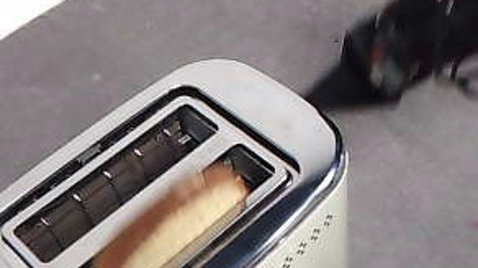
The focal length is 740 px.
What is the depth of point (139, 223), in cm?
43.3
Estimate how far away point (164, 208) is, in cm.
43.1
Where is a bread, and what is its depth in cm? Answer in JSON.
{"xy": [210, 195], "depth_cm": 43.6}
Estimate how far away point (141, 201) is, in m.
0.452
